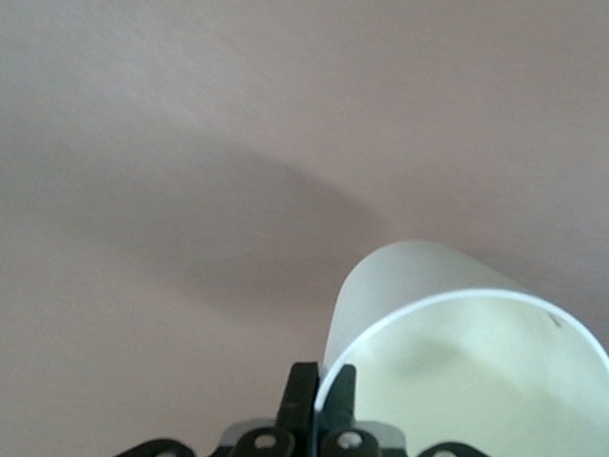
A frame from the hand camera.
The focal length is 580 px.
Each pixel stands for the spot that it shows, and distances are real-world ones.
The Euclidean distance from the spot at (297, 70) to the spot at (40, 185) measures 133mm.
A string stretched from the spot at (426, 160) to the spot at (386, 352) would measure 94mm.
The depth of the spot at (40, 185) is 284mm.
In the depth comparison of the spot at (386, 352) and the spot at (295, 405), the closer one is the spot at (295, 405).
